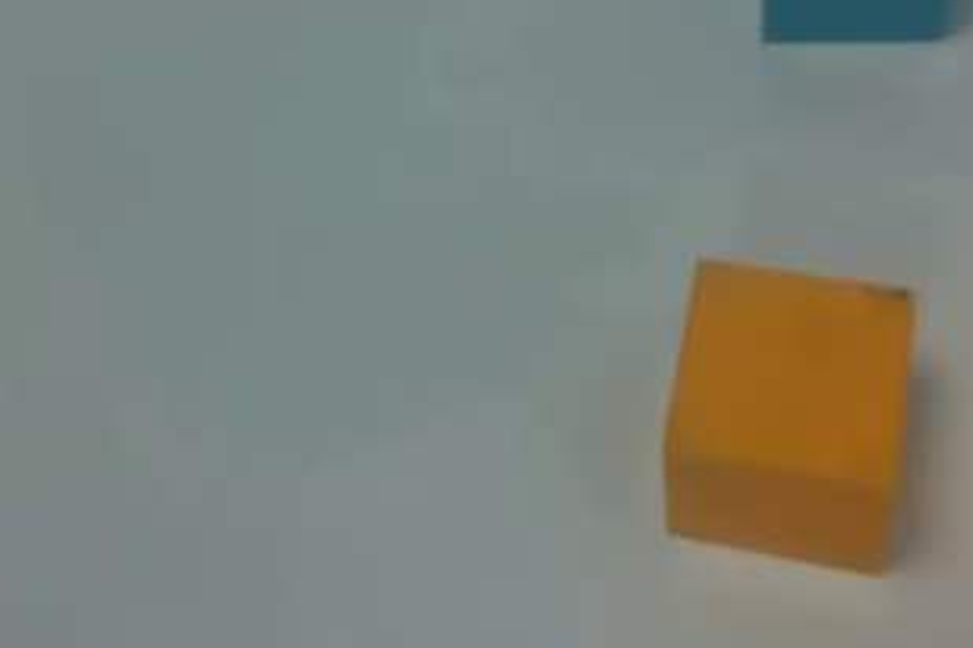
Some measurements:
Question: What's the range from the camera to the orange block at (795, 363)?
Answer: approx. 35 centimeters

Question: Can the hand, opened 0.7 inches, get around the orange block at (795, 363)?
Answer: no

